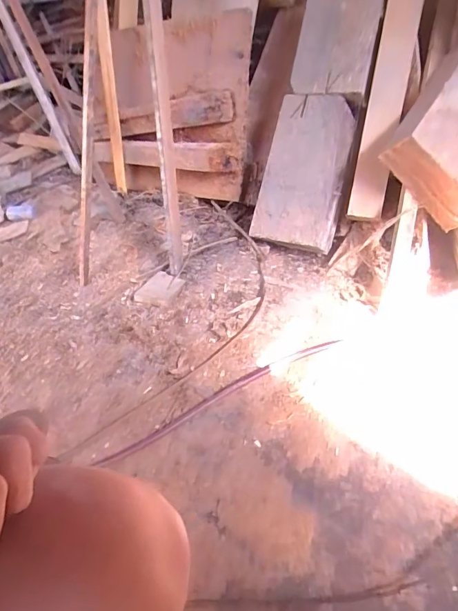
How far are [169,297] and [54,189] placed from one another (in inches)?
33.70

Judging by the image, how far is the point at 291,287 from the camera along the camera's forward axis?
98.1cm

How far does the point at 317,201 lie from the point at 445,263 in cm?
30.6

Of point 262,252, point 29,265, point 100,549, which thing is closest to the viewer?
point 100,549

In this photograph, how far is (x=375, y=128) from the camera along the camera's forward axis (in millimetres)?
1033

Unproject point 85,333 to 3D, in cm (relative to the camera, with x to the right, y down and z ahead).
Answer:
(-30.8, 6.0, 91.8)

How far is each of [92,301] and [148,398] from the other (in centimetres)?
35.9

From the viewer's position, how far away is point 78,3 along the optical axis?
1.801 m

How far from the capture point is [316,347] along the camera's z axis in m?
0.836

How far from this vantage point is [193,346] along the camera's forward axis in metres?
0.868

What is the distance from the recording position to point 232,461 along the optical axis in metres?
0.679

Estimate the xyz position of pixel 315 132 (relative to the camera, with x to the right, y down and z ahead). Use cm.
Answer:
(21.1, -42.1, 104.5)

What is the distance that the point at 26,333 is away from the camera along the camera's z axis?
3.059 ft

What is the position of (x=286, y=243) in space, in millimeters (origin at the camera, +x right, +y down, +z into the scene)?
(141, -151, 1048)

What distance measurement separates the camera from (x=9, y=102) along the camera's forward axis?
1900mm

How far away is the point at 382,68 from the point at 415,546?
1.214 metres

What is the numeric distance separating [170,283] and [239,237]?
0.759 ft

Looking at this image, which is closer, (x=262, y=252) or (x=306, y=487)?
(x=306, y=487)

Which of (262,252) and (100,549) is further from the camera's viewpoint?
(262,252)

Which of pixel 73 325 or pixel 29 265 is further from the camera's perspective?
pixel 29 265

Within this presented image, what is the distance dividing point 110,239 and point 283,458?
80.7 cm

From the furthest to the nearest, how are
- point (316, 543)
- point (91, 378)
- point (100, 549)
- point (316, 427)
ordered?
point (91, 378) > point (316, 427) > point (316, 543) > point (100, 549)

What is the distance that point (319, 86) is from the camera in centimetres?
107.0
